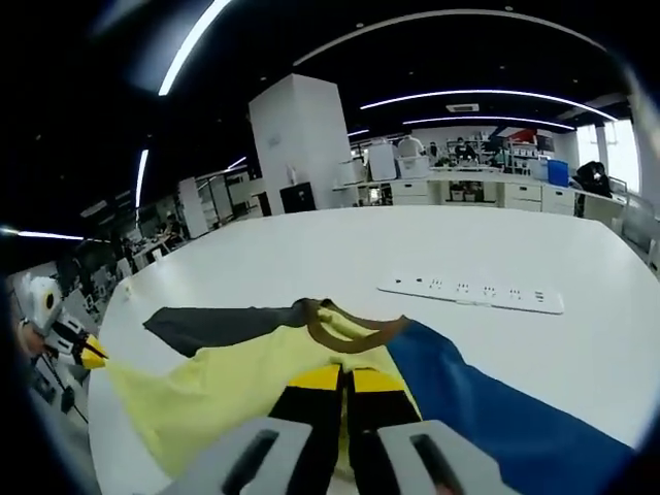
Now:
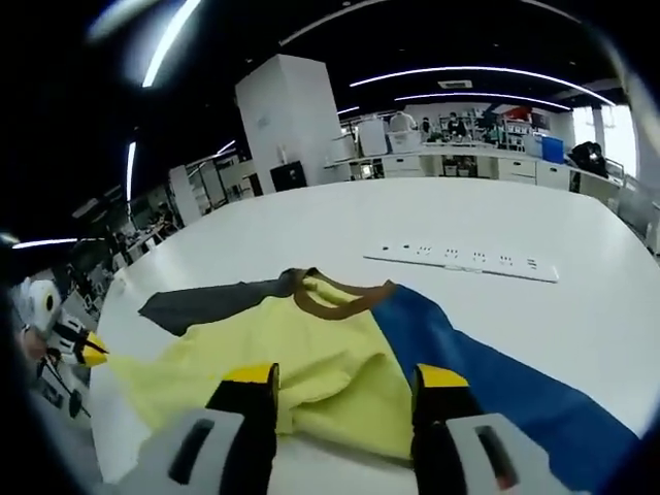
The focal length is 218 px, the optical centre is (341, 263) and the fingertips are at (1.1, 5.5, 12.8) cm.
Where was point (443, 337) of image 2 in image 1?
[457, 374]
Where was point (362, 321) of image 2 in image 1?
[377, 356]
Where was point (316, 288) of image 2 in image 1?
[330, 320]
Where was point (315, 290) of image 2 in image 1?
[329, 322]
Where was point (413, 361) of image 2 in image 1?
[427, 398]
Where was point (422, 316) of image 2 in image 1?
[436, 352]
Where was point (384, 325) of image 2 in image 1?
[399, 361]
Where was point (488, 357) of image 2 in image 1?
[498, 392]
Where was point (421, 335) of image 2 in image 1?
[435, 372]
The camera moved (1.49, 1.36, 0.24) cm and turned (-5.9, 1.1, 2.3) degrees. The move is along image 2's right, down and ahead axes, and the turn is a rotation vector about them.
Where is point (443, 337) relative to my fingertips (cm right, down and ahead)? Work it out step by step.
Same point in image 1: (457, 374)
Lens distortion: too large to triangulate
Estimated depth ≈ 16.6 cm
Right of the camera ≈ 8.8 cm
Down from the camera ≈ 6.4 cm
Offset = (right, down, depth) - fingertips = (8.8, 6.4, 16.6) - (1.1, 5.5, 12.8) = (7.7, 0.9, 3.8) cm
Is that point where the fingertips would close? no
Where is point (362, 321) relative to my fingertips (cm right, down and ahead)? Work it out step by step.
Same point in image 1: (377, 356)
Lens distortion: too large to triangulate
Estimated depth ≈ 21.4 cm
Right of the camera = (x - centre x) · depth / focal length = (362 - 341) · 21.4 / 218 = 2.1 cm
Down from the camera = (y - centre y) · depth / focal length = (321 - 263) · 21.4 / 218 = 5.7 cm
Offset = (right, down, depth) - fingertips = (2.1, 5.7, 21.4) - (1.1, 5.5, 12.8) = (1.0, 0.2, 8.6) cm
Is that point where the fingertips would close? no
